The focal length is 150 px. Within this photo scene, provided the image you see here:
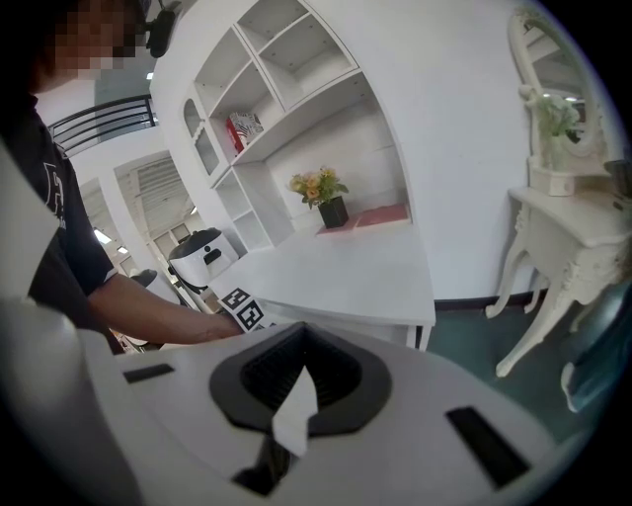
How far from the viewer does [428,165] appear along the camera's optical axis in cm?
45.7

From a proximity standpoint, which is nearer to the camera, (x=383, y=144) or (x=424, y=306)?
(x=424, y=306)

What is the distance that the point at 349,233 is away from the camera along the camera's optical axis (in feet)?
1.94

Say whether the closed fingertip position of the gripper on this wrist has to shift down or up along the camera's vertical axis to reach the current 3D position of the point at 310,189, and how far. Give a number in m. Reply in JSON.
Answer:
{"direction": "up", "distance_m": 0.267}

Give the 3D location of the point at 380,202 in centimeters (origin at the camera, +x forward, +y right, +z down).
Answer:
(65.4, 33.3, -23.6)

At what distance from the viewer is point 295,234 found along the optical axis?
90.4 centimetres

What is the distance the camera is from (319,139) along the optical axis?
62.5 cm

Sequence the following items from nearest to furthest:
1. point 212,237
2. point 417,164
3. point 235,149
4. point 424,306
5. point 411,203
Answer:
point 424,306
point 411,203
point 417,164
point 235,149
point 212,237

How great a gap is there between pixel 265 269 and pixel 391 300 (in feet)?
1.70

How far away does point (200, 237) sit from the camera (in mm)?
1085

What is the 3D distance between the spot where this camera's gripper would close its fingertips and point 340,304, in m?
0.22

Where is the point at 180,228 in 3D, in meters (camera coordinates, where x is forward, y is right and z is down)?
(5.405, -5.824, -1.029)

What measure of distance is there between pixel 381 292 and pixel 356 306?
6.0 centimetres

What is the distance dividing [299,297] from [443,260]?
2.477ft

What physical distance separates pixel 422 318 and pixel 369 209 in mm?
604

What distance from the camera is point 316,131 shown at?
60.7 cm

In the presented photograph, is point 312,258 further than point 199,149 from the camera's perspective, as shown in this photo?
No

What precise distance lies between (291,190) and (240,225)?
1.884 feet

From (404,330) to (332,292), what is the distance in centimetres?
19.8

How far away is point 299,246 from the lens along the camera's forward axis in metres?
0.70

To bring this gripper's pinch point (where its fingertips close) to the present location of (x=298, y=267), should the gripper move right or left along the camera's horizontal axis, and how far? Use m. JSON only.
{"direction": "left", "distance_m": 0.035}

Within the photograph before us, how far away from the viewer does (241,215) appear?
33.73 inches

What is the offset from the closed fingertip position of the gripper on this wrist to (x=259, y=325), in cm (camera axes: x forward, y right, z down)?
(21.0, -11.2, 11.8)

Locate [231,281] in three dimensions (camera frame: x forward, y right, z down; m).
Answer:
(0.675, -0.386, 0.144)

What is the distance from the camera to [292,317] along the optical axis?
48.8 cm

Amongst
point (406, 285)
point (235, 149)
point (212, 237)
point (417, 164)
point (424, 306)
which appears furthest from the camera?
point (212, 237)

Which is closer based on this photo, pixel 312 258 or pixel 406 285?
pixel 406 285
